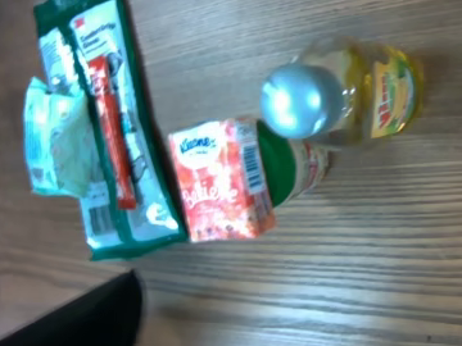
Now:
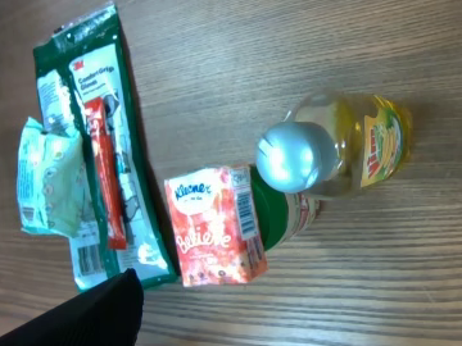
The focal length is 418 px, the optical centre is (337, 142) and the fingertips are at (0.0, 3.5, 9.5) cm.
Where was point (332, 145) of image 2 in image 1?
[340, 90]
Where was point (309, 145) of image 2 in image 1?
[317, 88]
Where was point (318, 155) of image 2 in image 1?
[326, 99]
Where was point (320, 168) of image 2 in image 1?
[328, 113]
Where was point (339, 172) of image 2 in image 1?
[348, 120]
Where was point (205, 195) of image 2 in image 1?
[211, 149]
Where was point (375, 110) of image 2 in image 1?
[386, 58]
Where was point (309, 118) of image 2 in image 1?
[317, 62]
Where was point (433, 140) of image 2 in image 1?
[446, 93]
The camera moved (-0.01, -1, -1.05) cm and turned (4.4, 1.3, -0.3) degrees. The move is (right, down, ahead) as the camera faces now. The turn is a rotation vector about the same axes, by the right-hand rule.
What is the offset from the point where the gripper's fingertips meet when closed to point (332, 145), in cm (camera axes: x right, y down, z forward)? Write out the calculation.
In image 1: (340, 90)
Lens distortion: small
With the camera's turn undone = (340, 90) rotated by (-4.4, -1.3, 0.3) degrees = (331, 122)
Parallax in y = 122 - 145 = -23 px
Pixels from centre = 122 - 142 = -20 px
Depth = (focal length * move down - pixels from centre * move ahead) / parallax = (418 * (-1) - (-20) * (-1.05)) / (-23) = (-418 - 21) / (-23) = -439 / (-23) = 19.1 cm
Right of the camera = (x - centre x) * depth / focal length = (332 - 337) * 19.1 / 418 = -0.2 cm
Down from the camera = (y - centre y) * depth / focal length = (145 - 142) * 19.1 / 418 = 0.1 cm
From the fingertips = (right, down, depth) - fingertips = (-0.2, 0.1, 19.1) - (0.0, 3.5, 9.5) = (-0.2, -3.4, 9.6) cm
Between the fingers? no
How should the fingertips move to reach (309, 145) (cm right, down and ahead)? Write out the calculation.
In image 1: (317, 88)
Lens distortion: small
With the camera's turn undone = (317, 88) rotated by (-4.4, -1.3, 0.3) degrees = (308, 120)
Parallax in y = 120 - 145 = -25 px
Pixels from centre = 120 - 142 = -22 px
Depth = (focal length * move down - pixels from centre * move ahead) / parallax = (418 * (-1) - (-22) * (-1.05)) / (-25) = (-418 - 23.1) / (-25) = -441.1 / (-25) = 17.6 cm
Right of the camera = (x - centre x) * depth / focal length = (309 - 337) * 17.6 / 418 = -1.2 cm
Down from the camera = (y - centre y) * depth / focal length = (145 - 142) * 17.6 / 418 = 0.1 cm
From the fingertips = (right, down, depth) - fingertips = (-1.2, 0.1, 17.6) - (0.0, 3.5, 9.5) = (-1.2, -3.4, 8.1) cm
Between the fingers? no
